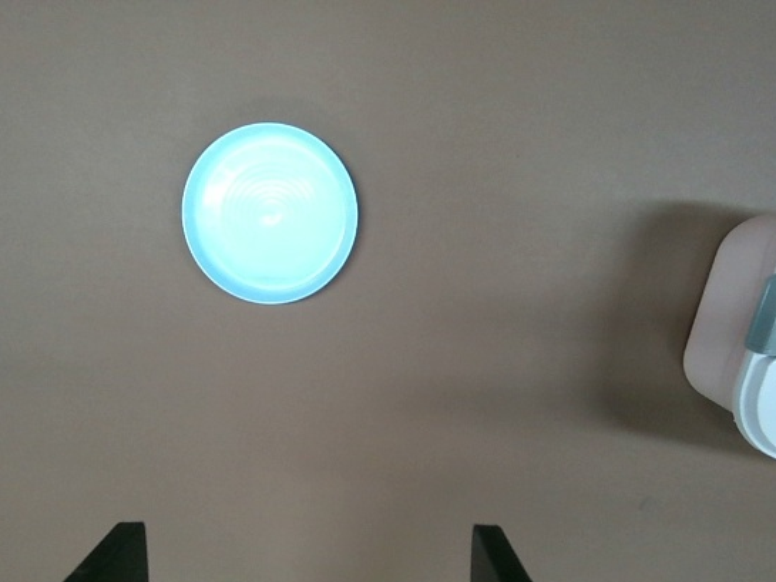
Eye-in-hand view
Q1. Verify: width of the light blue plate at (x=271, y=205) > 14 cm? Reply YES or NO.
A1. YES

